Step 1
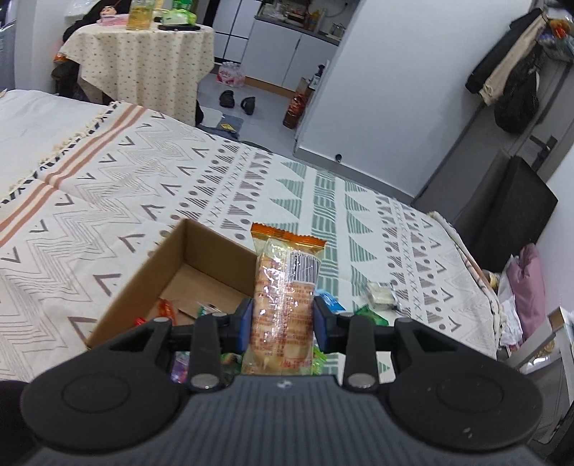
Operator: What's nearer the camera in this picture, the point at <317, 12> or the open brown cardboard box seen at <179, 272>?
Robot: open brown cardboard box seen at <179, 272>
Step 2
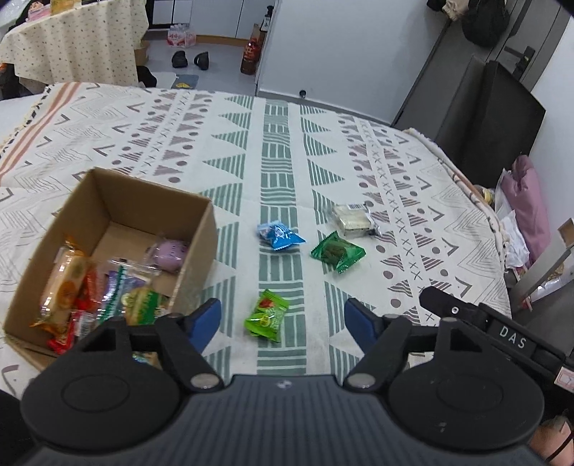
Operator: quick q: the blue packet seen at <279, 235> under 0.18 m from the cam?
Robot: no
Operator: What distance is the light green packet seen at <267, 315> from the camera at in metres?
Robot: 0.28
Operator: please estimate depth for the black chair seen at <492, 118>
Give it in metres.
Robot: 0.54
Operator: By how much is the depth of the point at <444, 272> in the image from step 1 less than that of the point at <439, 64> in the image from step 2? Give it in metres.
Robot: 0.51
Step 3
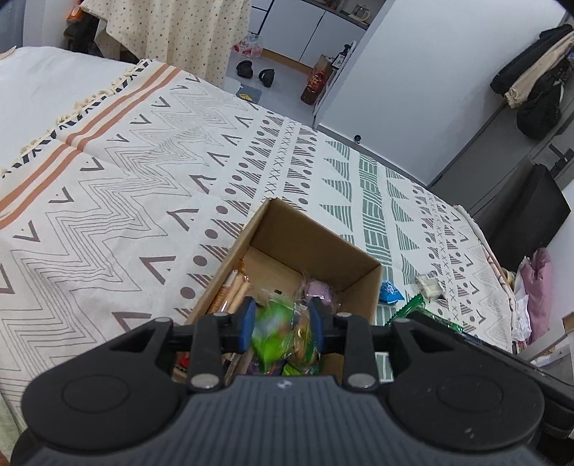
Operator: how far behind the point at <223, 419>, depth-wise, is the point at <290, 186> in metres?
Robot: 0.45
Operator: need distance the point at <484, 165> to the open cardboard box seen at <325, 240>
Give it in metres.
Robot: 1.56
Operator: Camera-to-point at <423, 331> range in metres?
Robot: 0.08
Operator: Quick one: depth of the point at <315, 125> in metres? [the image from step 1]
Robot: 1.58
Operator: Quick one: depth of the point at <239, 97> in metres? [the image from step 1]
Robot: 2.13
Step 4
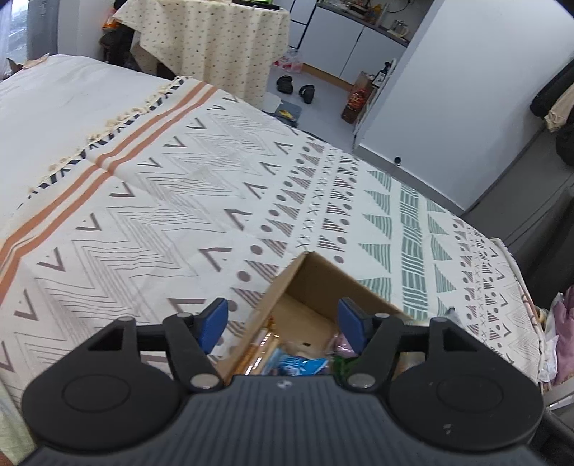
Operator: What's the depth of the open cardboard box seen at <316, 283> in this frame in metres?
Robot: 0.30
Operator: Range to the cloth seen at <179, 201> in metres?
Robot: 0.40
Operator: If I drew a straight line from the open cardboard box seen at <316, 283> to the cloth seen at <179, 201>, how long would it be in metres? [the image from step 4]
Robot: 0.25
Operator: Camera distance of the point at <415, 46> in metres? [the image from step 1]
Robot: 1.08
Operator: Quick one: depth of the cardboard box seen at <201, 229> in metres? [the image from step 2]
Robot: 0.22
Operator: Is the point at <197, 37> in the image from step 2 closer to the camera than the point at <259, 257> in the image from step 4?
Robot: no
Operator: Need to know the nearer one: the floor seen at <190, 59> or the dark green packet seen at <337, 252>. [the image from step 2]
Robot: dark green packet
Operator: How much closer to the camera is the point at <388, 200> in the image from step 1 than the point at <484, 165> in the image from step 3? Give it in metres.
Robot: 0.49
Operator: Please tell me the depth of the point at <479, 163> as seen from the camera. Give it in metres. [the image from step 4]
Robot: 1.33
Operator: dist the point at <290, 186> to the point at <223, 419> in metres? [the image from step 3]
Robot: 0.47
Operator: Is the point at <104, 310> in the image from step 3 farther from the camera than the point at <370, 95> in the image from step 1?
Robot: no
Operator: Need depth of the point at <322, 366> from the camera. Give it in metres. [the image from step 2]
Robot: 0.28
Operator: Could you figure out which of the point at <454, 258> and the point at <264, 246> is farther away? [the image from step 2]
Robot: point at <454, 258>
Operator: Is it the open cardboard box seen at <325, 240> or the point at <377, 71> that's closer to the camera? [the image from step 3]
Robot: open cardboard box seen at <325, 240>
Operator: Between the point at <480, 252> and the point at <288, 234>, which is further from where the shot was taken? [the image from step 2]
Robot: point at <480, 252>
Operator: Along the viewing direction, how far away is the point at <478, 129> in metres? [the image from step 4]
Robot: 1.18
